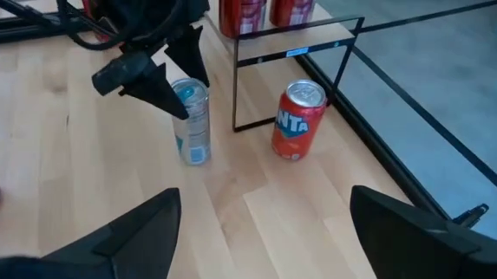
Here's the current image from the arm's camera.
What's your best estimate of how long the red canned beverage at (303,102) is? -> About 0.126 meters.
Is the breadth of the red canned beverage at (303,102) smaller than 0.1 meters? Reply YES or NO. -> YES.
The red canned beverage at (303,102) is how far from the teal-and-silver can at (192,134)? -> About 0.156 meters.
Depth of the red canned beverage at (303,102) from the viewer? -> About 0.378 meters.
